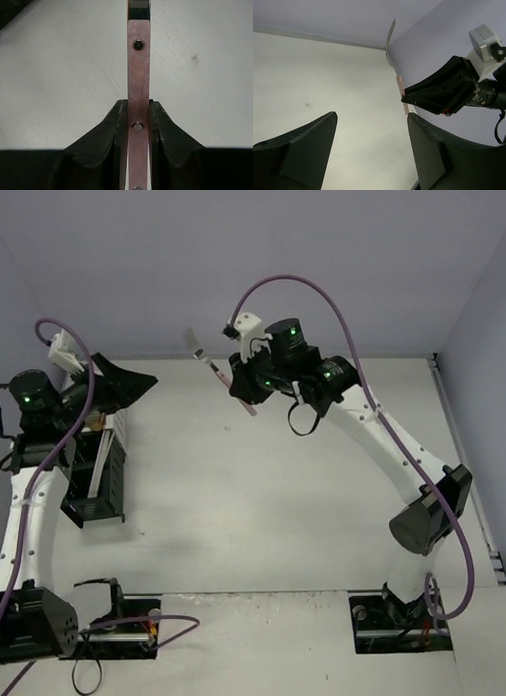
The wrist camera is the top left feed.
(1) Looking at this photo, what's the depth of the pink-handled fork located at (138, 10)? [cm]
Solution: 12.5
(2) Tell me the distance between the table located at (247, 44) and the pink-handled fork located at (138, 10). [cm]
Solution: 36.5
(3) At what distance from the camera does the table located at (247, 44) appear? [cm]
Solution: 42.8
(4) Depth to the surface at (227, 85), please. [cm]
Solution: 42.7
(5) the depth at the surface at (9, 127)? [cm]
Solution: 46.1
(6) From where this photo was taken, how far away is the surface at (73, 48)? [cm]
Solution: 46.2
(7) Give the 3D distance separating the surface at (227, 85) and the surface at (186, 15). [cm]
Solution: 13.7
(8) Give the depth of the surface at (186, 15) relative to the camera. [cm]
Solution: 44.4
